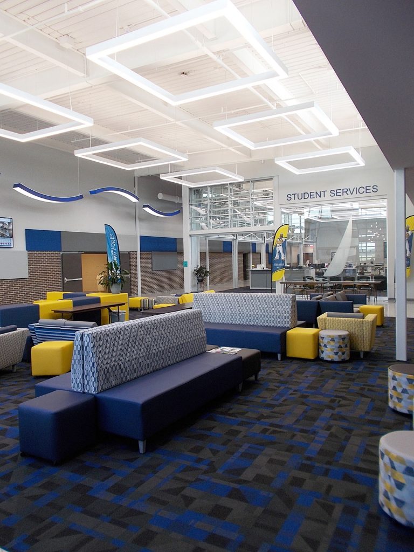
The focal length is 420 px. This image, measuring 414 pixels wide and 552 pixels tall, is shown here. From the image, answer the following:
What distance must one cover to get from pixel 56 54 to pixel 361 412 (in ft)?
24.7

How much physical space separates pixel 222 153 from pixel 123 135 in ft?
14.6

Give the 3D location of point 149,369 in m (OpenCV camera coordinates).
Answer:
(-0.60, 0.97, 4.42)

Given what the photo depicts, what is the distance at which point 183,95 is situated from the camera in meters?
6.51

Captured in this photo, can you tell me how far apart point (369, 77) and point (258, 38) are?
231 centimetres

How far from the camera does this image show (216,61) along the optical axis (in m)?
7.91

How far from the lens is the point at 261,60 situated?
840 centimetres

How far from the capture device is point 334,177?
1486 centimetres

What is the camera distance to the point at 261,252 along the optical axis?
71.2 ft

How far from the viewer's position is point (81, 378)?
3.86 meters

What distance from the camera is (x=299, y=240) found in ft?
51.9

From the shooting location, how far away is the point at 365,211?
1460 centimetres

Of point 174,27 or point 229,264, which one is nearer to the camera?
point 174,27

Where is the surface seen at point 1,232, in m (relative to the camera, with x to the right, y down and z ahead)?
(-6.12, -1.29, 12.66)

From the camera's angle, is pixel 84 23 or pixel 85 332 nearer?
pixel 85 332

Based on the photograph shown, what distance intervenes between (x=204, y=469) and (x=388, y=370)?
7.14 ft

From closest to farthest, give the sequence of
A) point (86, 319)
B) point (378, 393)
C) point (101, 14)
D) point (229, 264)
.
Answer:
point (378, 393) → point (101, 14) → point (86, 319) → point (229, 264)

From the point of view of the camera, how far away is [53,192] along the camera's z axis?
47.3 feet

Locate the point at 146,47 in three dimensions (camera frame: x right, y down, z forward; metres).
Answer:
(-1.07, -4.02, 7.47)

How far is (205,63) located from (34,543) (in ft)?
27.7

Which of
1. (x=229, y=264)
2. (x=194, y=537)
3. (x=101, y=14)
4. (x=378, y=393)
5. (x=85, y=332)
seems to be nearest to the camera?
(x=194, y=537)

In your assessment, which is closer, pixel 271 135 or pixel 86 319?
pixel 86 319

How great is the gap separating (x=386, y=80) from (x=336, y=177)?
12.4 meters
